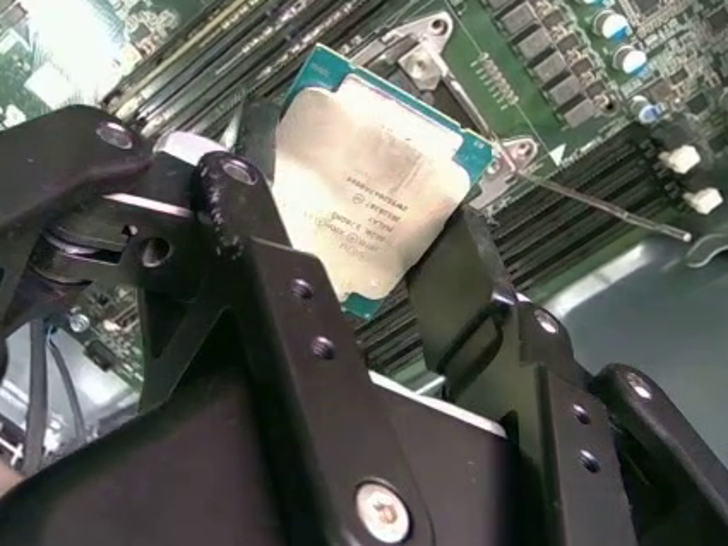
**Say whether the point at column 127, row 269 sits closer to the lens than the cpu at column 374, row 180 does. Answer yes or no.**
yes

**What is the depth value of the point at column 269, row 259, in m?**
0.088 m

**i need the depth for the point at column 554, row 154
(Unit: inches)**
9.9 in

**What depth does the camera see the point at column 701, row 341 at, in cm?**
23.4 cm

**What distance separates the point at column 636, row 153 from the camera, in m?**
0.251 m

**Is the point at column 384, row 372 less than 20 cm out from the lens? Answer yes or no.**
no

